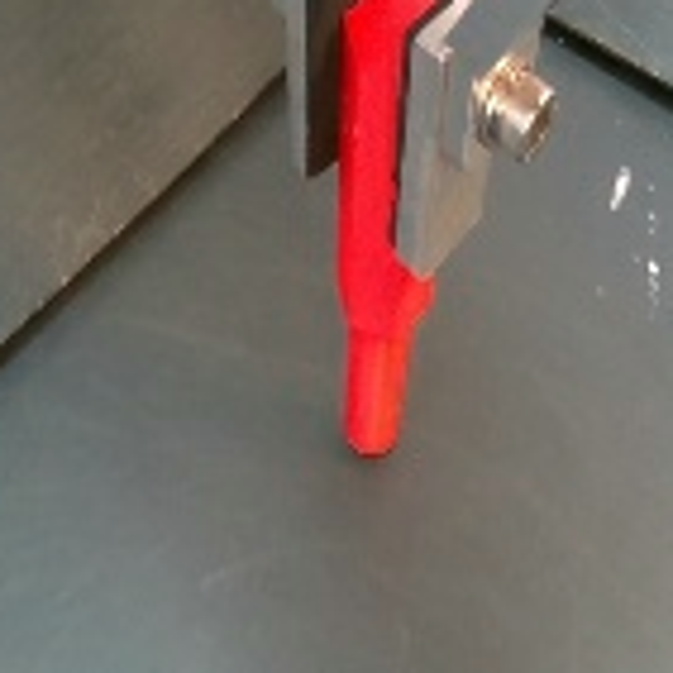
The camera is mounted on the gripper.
(1) Which one is more in the foreground, the point at <355, 155> or the point at <217, 159>?
Solution: the point at <355, 155>
(2) Which is closer to where the photo was taken from, the point at <513, 40> or the point at <350, 489>?
Solution: the point at <513, 40>
(3) What's the depth of the point at <565, 31> in this frame? (Unit: inches)
Solution: 11.5 inches
(4) How far is it from the point at <637, 503> over to the point at <350, 489>? (Unit: inches)
Solution: 3.1 inches
(5) Is the point at <637, 503> at less than 14 inches from the camera?
Solution: yes
(6) How far is the point at <565, 31> away from the point at <97, 470>? (Unit: inches)
Solution: 8.4 inches
